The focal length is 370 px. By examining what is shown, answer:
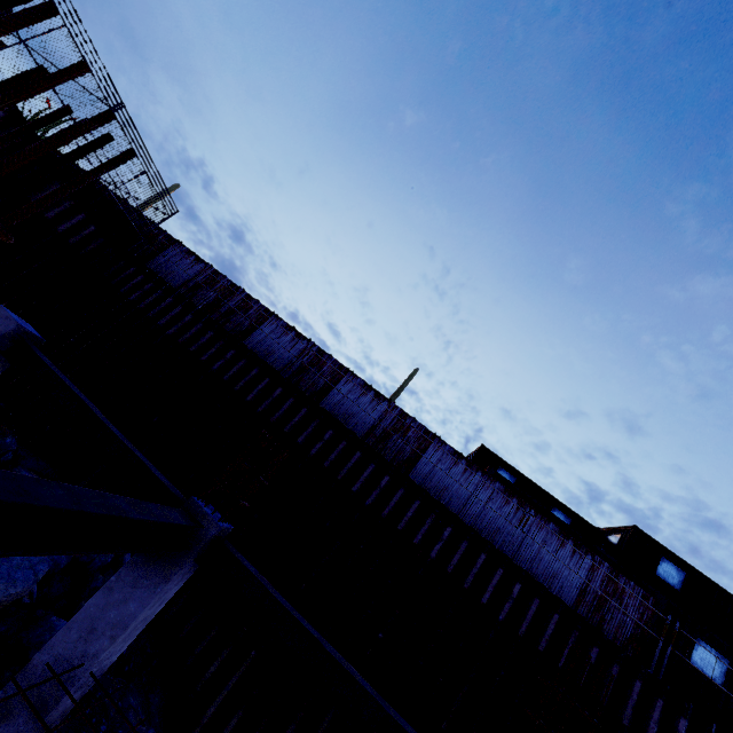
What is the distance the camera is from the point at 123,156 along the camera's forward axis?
146cm

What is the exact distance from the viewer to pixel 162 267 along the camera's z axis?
1575 cm

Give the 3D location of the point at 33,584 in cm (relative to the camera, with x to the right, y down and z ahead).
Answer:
(-524, 344, 578)

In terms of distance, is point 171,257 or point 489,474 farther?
point 171,257

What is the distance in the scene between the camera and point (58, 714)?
14.1ft

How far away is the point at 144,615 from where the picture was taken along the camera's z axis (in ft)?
15.3

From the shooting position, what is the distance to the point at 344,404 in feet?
43.7

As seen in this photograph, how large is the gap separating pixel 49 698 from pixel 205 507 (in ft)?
7.87

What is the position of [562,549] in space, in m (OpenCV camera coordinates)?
(6.17, 5.74, 11.51)

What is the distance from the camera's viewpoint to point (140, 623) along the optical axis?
4.69 metres

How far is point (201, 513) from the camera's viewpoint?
5008mm

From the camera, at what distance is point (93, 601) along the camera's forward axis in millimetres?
4520

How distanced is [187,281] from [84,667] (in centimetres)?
1397

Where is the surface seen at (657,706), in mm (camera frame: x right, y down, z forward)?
(6325, 7369, 7953)

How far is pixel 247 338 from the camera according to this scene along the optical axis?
566 inches

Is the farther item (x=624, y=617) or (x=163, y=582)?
(x=624, y=617)

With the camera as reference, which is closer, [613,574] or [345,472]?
[345,472]

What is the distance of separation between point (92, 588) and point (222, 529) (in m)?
5.44

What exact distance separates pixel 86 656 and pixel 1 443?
6.93 m

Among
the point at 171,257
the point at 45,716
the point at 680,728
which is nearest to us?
the point at 45,716

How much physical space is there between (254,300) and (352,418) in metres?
6.49

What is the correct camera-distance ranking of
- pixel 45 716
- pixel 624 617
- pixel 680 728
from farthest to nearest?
1. pixel 624 617
2. pixel 680 728
3. pixel 45 716

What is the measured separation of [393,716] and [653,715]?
25.2ft
